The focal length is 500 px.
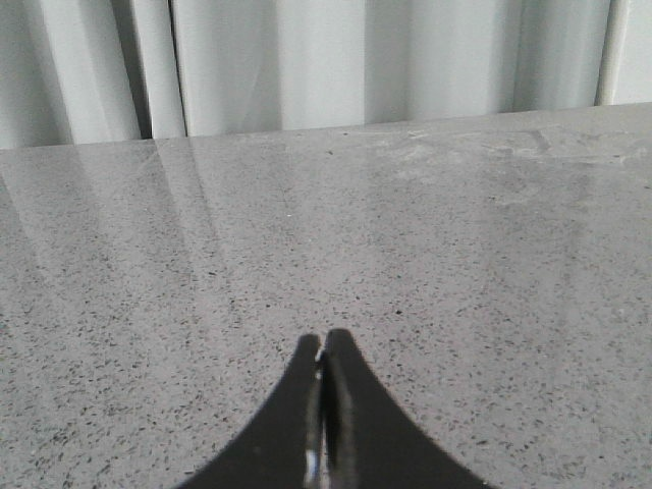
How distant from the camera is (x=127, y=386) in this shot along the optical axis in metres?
0.236

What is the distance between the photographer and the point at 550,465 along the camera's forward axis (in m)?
0.184

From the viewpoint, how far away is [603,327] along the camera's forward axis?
0.251 meters

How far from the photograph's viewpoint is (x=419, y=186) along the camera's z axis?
1.444 feet

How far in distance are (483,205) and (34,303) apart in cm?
32.1

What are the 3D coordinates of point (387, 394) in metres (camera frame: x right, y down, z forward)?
(0.011, 0.028, 0.086)

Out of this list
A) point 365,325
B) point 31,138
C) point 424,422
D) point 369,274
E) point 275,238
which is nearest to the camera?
point 424,422

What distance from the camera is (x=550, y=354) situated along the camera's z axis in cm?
23.6

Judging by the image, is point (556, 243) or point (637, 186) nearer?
point (556, 243)

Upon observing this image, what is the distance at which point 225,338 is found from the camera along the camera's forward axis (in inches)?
10.39

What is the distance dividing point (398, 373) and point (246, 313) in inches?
3.76

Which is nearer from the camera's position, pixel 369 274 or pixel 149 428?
pixel 149 428

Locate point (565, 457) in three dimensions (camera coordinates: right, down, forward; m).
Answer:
(0.090, 0.083, 0.186)

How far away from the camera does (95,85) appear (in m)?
0.618

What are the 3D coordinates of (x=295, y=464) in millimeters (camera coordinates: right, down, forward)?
(-3, 30, 66)

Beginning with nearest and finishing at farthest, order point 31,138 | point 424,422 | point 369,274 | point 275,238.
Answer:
point 424,422
point 369,274
point 275,238
point 31,138

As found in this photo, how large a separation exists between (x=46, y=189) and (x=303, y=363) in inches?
19.30

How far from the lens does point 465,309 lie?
273mm

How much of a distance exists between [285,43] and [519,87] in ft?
1.033

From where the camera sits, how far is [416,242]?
0.346 metres

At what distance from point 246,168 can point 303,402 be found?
17.91 inches

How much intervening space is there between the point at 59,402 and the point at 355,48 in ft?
1.687

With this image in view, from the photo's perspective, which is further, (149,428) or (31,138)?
(31,138)
